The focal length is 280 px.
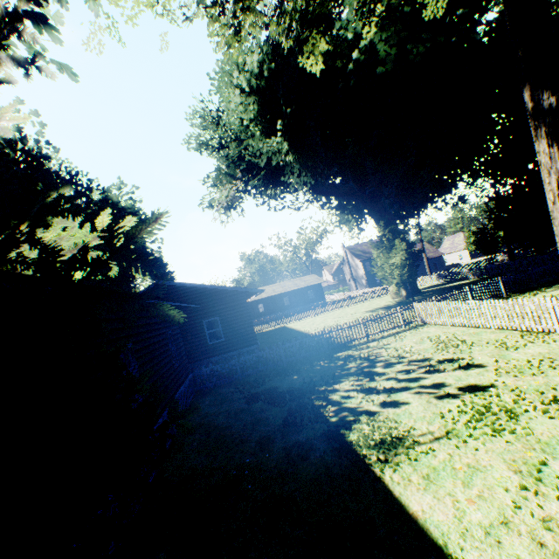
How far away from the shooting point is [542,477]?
14.1ft

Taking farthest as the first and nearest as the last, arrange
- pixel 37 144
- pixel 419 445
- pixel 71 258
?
pixel 37 144
pixel 419 445
pixel 71 258

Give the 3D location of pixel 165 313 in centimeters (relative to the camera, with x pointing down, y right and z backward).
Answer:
(29, -98, -239)

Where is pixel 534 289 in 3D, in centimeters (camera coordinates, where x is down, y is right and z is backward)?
(63, 1597, -1747)

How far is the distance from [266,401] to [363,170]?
81.3ft

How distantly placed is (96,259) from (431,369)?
34.4ft

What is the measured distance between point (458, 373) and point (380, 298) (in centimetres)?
3130

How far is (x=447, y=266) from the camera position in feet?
220

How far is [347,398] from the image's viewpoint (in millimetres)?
9055

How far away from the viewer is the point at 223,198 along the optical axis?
120 ft

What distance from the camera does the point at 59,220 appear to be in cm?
336

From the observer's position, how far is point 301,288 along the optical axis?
177 ft

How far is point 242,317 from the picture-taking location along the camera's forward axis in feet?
61.4

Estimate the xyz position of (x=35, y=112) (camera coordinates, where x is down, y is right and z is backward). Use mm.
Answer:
(-13942, -20348, -23297)

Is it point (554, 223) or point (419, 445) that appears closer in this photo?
point (554, 223)

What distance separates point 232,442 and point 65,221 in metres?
7.31

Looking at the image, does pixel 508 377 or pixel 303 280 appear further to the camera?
pixel 303 280

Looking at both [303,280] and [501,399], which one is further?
[303,280]

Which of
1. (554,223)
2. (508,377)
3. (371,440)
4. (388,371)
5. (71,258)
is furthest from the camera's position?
(388,371)

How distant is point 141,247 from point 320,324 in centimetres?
2722

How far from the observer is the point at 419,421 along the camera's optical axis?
6.66 m

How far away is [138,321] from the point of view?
29.2ft

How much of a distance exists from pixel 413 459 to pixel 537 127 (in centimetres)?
656
